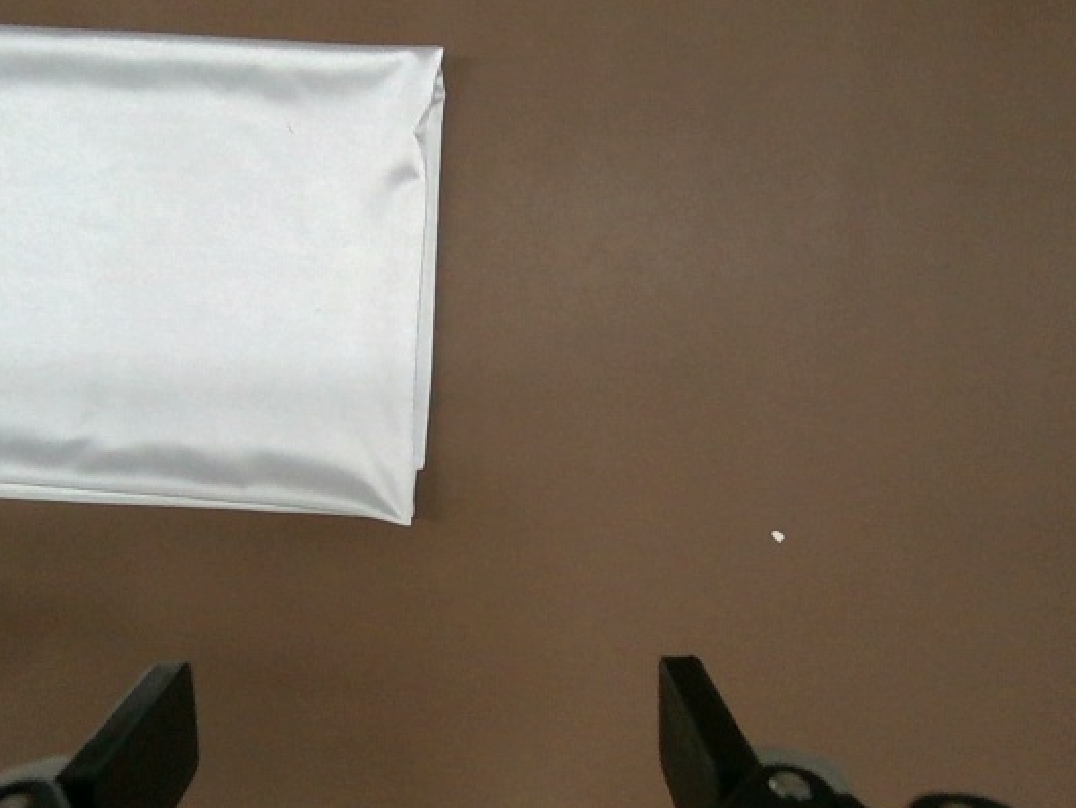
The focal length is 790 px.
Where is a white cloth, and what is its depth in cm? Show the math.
Pixel: (131, 261)
Endpoints: (112, 501), (136, 36)
Size in the image = √((136 − 112)² + (501 − 36)²) = 466 px
Actual size ≈ 34.7 cm
Depth = focal length × actual size ÷ size in the image = 790 × 34.7 ÷ 466 = 58.8 cm
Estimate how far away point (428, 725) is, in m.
0.629
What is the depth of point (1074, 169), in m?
0.578
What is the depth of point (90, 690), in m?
0.629
